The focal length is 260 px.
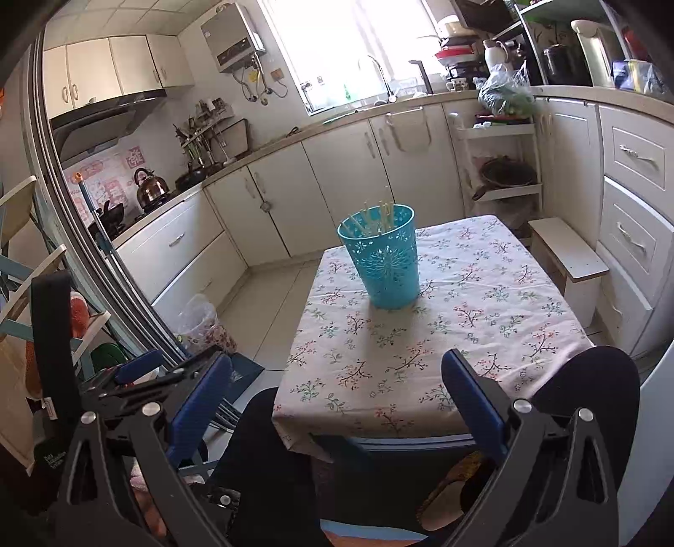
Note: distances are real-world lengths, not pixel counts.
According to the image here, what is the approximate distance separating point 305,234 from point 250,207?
15.30 inches

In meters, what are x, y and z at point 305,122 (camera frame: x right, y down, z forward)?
(-0.230, -1.141, 1.596)

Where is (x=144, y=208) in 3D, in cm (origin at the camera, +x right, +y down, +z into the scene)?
(-127.5, -48.2, 131.3)

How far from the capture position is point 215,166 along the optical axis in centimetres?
168.6

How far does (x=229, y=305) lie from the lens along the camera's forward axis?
1.602 meters

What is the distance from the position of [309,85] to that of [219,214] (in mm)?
1127

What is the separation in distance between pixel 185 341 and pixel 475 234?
1194 millimetres

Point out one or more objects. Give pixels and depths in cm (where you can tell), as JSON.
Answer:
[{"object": "floral cloth", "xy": [464, 312], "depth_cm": 40.0}, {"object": "turquoise perforated bin", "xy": [384, 261], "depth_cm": 40.6}, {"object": "white stool", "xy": [569, 261]}]

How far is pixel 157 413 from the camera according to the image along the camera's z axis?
6.1 centimetres

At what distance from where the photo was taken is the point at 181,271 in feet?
4.155

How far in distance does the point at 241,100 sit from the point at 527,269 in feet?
6.768

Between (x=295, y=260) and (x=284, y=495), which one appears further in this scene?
(x=295, y=260)

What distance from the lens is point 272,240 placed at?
163.1 centimetres

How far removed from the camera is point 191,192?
1358mm

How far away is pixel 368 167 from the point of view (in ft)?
4.025

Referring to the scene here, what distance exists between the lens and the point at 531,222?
0.782 m

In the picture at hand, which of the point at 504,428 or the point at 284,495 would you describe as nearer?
the point at 504,428

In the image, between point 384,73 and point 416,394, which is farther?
point 384,73
